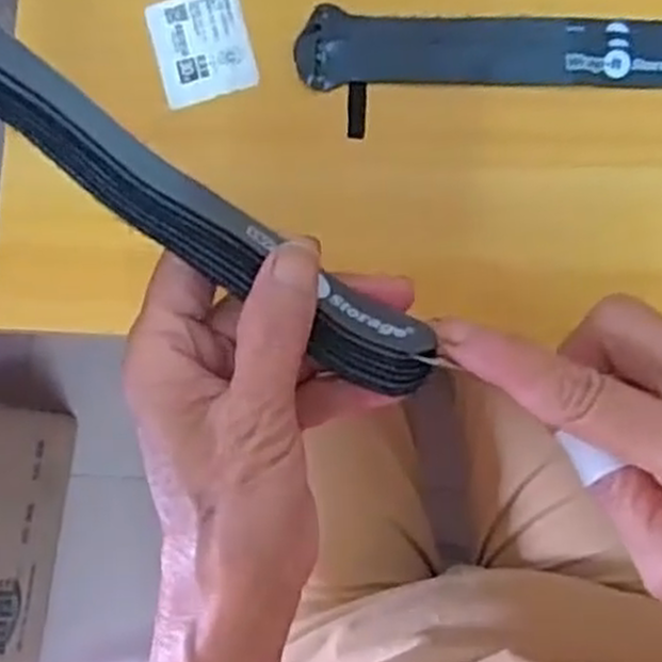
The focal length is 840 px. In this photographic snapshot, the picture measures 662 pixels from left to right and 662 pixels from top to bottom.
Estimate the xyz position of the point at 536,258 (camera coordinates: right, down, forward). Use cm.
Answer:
(10.4, -3.6, 43.8)

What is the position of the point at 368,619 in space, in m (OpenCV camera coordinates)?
(0.019, 0.150, 0.430)

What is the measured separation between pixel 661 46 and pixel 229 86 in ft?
0.70

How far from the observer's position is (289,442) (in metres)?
0.24

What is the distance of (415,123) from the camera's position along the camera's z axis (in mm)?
431

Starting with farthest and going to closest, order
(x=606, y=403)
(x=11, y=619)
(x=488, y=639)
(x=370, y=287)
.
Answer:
(x=11, y=619)
(x=488, y=639)
(x=370, y=287)
(x=606, y=403)

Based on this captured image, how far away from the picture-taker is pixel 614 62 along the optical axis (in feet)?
1.41

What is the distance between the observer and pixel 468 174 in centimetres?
43.0

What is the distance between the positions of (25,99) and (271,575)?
0.502 ft

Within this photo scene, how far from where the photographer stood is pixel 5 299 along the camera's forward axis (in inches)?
17.18

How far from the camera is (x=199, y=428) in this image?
237 mm

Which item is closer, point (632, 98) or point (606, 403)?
point (606, 403)

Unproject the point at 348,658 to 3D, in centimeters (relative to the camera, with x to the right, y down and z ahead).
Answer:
(0.8, 15.8, 39.7)

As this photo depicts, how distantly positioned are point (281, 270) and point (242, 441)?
48 mm

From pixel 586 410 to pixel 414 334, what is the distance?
0.05 metres

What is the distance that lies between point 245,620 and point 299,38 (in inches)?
12.07

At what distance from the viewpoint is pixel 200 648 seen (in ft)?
0.77

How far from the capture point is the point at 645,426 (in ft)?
0.71

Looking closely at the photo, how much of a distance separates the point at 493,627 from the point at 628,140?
24.4 centimetres

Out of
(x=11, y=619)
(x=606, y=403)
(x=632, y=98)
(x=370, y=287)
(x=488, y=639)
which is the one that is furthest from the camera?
(x=11, y=619)

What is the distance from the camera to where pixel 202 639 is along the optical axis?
0.773 feet

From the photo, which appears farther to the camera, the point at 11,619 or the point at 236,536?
the point at 11,619

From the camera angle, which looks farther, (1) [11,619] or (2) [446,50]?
(1) [11,619]
